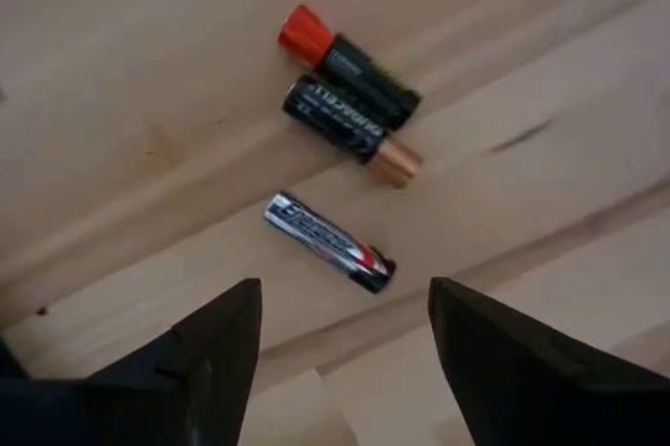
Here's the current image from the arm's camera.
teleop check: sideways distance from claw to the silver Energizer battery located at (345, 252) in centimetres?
right by 0.3 cm
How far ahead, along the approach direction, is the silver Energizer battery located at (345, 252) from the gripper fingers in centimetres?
3.0 cm
